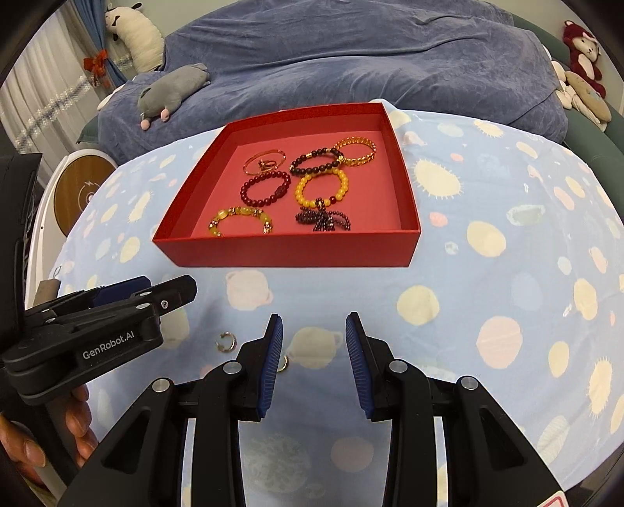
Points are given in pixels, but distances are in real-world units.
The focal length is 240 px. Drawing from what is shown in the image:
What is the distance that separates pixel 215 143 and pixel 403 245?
0.29m

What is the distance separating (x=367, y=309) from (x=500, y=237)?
0.530ft

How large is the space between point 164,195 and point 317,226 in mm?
281

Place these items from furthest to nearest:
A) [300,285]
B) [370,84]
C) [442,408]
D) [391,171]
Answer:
[370,84], [391,171], [300,285], [442,408]

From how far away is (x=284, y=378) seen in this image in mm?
166

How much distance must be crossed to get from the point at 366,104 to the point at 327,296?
270 millimetres

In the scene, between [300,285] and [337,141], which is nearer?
[300,285]

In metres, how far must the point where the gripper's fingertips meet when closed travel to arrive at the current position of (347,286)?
0.07

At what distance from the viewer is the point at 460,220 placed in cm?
21.2

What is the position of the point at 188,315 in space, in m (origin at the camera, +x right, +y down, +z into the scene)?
(-0.119, 0.051, 0.207)

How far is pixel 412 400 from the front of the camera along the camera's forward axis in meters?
0.06

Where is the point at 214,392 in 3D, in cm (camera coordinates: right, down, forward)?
(-3.0, 4.0, 6.2)

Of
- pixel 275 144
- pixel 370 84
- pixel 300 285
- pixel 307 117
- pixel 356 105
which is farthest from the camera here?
pixel 370 84

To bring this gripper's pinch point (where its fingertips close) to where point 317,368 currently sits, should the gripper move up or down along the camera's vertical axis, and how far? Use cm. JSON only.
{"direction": "down", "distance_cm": 4.1}

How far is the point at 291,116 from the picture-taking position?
0.31 metres

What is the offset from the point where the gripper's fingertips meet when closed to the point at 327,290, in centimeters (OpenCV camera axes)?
(1.1, -1.3, 6.9)

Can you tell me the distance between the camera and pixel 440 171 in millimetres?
252

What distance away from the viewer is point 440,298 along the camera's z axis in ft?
0.58

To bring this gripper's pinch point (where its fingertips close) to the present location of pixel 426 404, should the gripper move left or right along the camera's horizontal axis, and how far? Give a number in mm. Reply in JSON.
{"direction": "right", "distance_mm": 33}

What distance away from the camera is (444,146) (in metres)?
0.28

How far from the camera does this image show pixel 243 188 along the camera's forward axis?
0.28 m

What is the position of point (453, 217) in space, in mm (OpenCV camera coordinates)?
(143, -46, 215)

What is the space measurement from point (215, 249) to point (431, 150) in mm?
295

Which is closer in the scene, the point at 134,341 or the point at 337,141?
the point at 134,341

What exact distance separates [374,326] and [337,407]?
0.07 metres

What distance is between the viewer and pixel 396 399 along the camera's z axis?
0.212ft

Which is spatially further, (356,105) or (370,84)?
(370,84)
